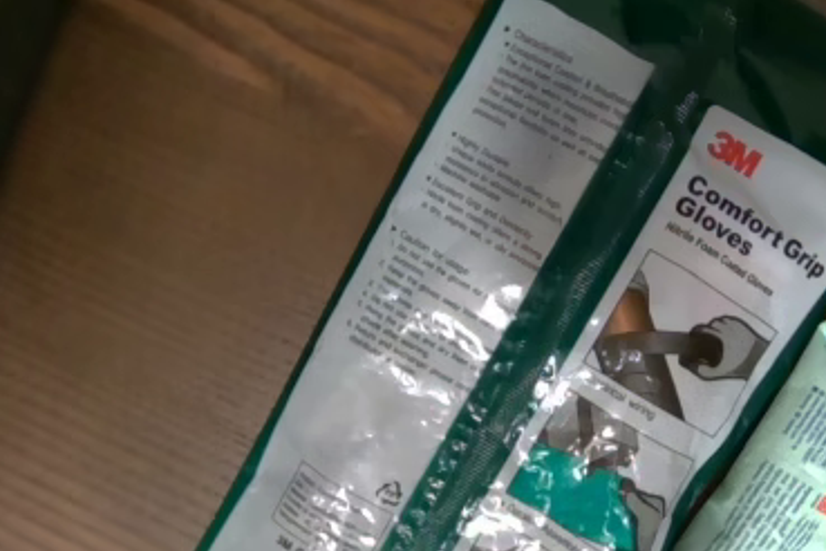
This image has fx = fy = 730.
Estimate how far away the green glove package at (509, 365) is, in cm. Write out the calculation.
Real size ~ 12.8 cm
Edges: (350, 267), (704, 486)
Apparent size = sqrt((704 - 350)**2 + (486 - 267)**2) = 416 px
Depth = focal length * real size / apparent size = 730 * 12.8 / 416 = 22.5 cm
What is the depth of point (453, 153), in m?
0.22
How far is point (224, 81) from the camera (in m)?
0.23
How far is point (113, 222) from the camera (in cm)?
23.7
